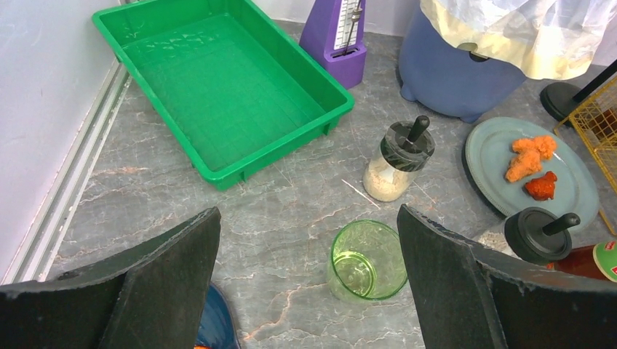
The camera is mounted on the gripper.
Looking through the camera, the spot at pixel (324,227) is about 0.42 metres away.
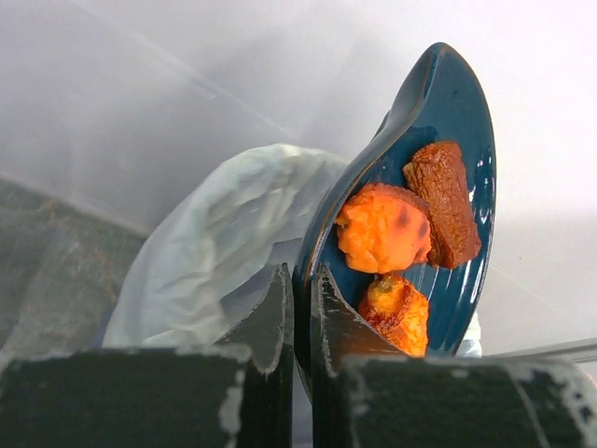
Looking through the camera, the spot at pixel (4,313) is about 0.36 metres away.
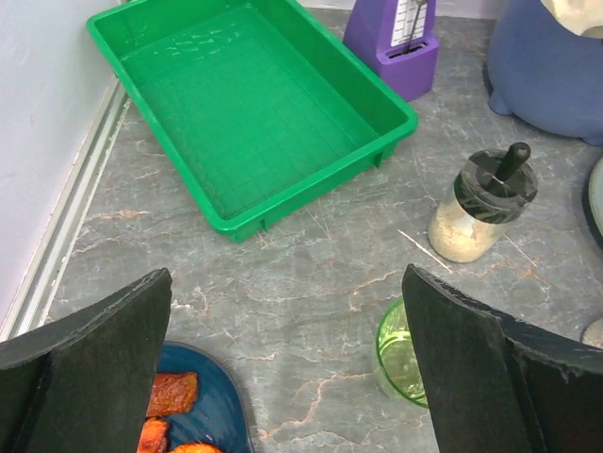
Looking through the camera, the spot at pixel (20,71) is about 0.43 metres away.
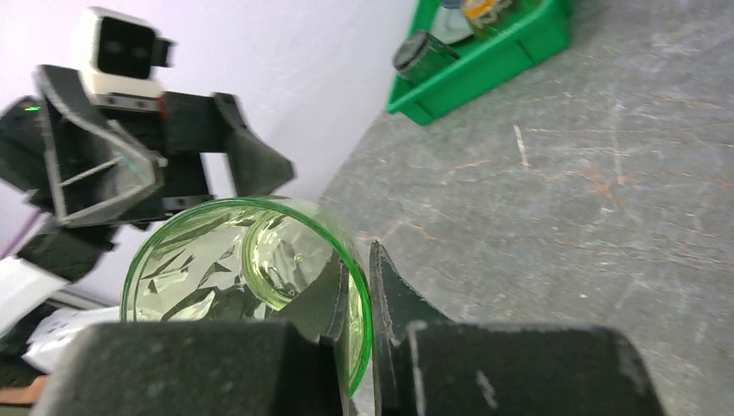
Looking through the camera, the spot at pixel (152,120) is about 0.29 metres away.
